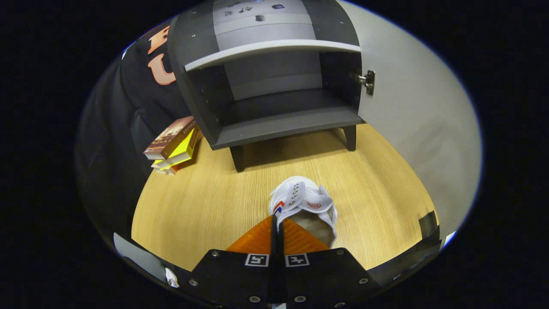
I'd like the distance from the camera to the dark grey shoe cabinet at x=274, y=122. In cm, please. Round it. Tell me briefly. Somewhere near 30 centimetres.
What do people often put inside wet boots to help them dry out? Crumpled newspaper.
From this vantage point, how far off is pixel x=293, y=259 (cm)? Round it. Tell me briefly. 6 centimetres or so.
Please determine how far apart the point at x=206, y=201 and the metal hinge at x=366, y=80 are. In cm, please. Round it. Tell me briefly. About 49 centimetres.
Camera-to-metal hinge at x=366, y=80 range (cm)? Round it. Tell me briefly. Looks like 19 centimetres.
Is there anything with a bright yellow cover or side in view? Yes, on the left.
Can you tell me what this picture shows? A fisheye view from a gripper with orange fingers at a white shoe-like item on a light wooden surface, with a dark open cabinet behind it, a small stack of books to the left and dark fabric with orange letters beyond them.
